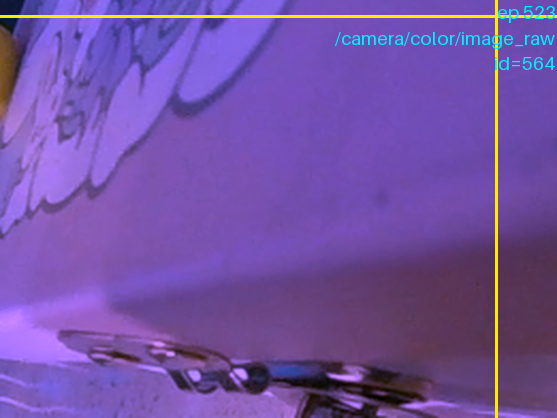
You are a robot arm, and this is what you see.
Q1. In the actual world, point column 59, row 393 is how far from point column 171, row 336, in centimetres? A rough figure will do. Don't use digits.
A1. Thirty-one centimetres

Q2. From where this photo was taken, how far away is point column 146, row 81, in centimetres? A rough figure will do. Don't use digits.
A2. Six centimetres

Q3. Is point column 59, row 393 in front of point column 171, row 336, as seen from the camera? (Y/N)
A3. N

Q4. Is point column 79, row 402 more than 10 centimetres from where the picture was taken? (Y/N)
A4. Y

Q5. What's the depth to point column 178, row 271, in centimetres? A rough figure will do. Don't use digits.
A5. Five centimetres

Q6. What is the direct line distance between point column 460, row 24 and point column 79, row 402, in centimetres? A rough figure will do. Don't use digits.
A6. Thirty-two centimetres

